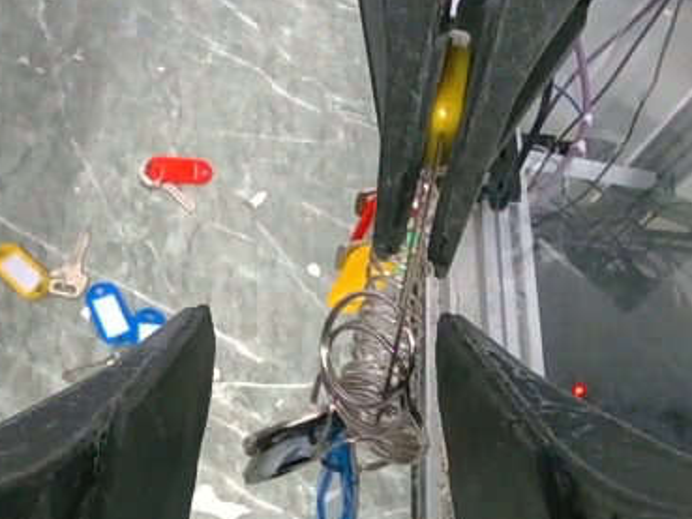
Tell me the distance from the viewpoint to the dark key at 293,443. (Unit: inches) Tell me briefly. Its depth is about 6.2in.
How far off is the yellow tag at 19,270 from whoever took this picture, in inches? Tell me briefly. It's roughly 19.1in from the lens.
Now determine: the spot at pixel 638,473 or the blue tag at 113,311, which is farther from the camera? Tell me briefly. That's the blue tag at 113,311.
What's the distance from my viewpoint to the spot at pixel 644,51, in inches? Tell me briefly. It's about 30.1in away.
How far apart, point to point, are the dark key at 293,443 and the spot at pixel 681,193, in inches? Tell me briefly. Looks like 24.1in.
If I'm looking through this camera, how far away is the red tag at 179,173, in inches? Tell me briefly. It's roughly 21.6in from the lens.
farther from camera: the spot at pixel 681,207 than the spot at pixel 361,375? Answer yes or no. yes
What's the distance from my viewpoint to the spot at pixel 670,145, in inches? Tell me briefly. Around 27.6in.
